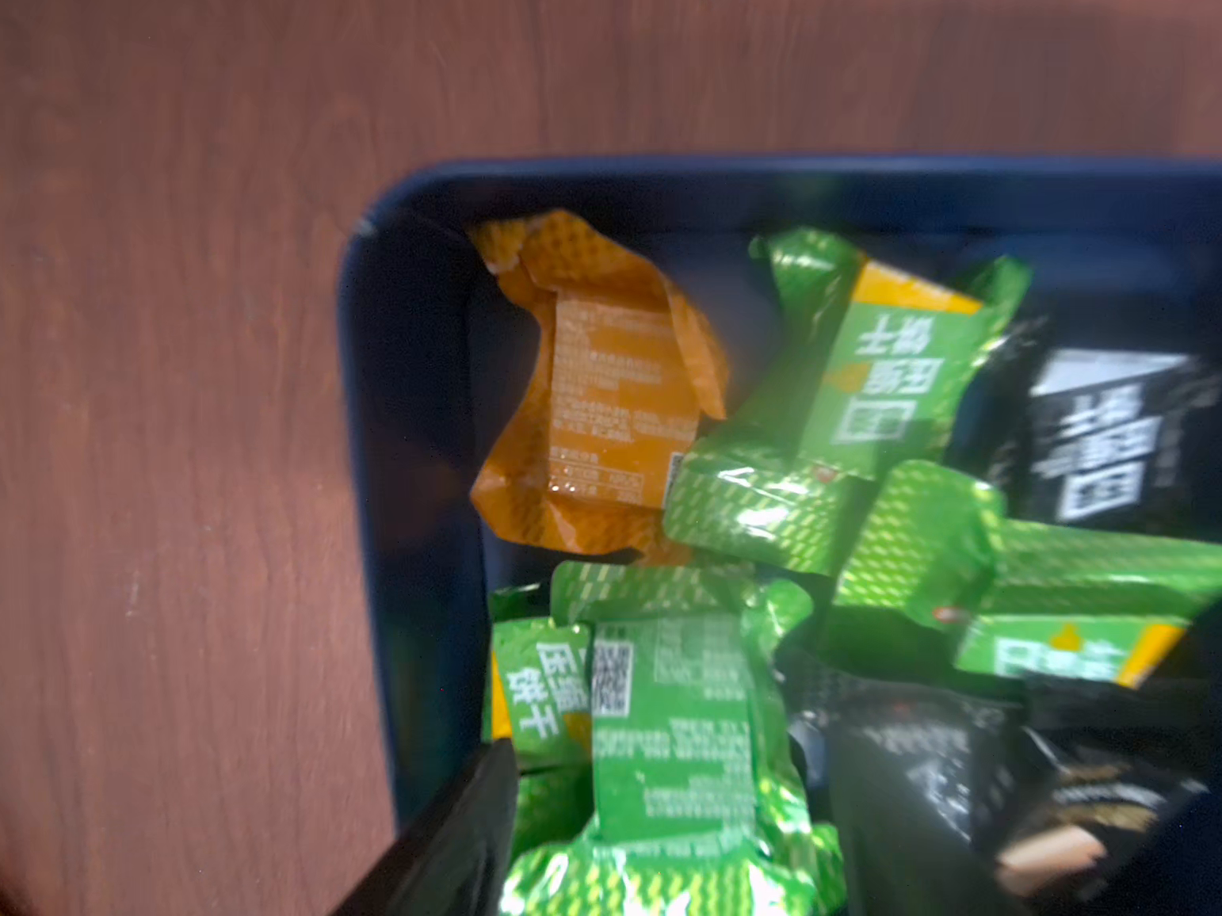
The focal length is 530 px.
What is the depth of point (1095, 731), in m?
0.132
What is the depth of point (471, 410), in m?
0.138
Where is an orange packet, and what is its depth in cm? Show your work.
Pixel: (628, 375)
Opposite edges: (598, 233), (600, 553)
Size in the image = sqrt((600 - 598)^2 + (553 - 233)^2) = 320 px
Actual size: about 6.8 cm
Distance from the camera = focal length * actual size / size in the image = 530 * 6.8 / 320 = 11.3 cm
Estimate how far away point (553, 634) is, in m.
0.123
